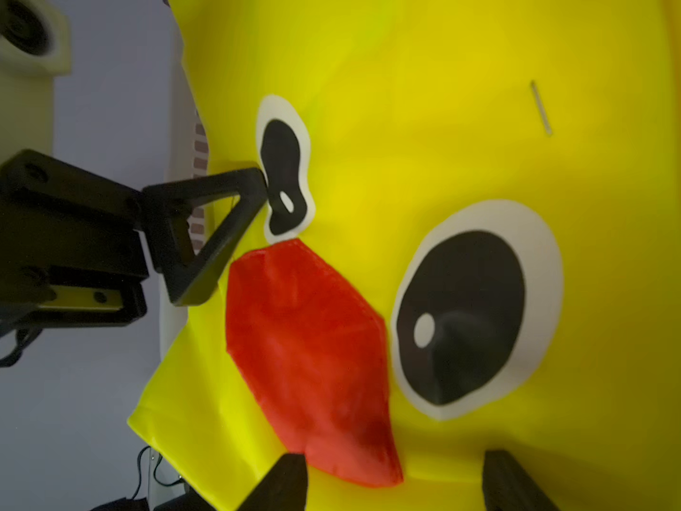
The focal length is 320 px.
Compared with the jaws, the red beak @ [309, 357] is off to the left.
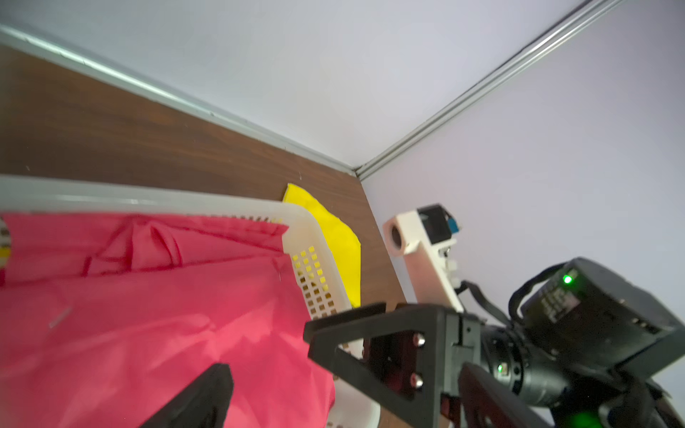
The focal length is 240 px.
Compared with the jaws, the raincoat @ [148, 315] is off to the left.
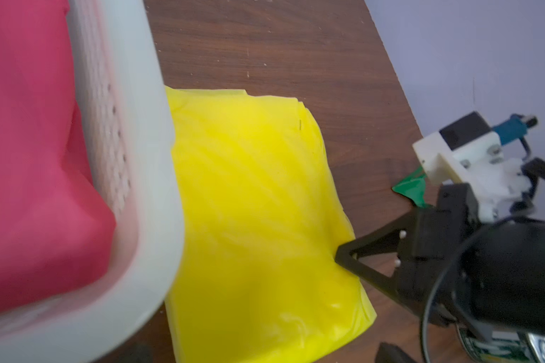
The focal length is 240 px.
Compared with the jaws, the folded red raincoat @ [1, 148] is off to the left.
